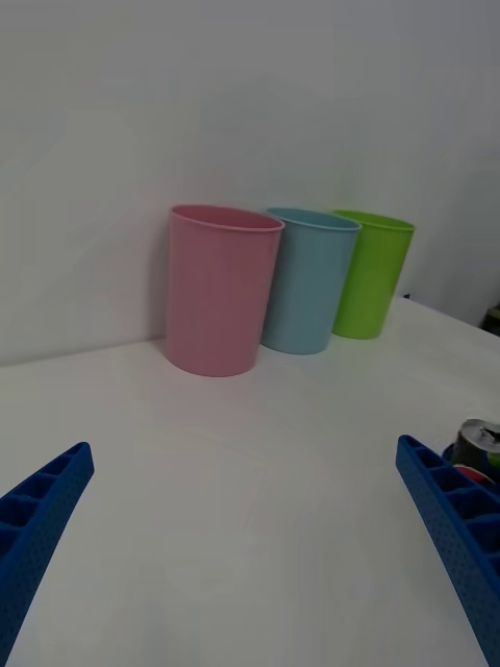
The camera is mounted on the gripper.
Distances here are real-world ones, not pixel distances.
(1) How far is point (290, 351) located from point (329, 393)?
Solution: 12.0 cm.
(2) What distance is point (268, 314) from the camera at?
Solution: 65.5 cm.
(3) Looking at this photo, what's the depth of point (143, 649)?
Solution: 26.9 cm.
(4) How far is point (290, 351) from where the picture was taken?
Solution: 67.1 cm.
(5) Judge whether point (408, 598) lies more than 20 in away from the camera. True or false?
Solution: False.
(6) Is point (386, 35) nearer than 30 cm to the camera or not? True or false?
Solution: False.
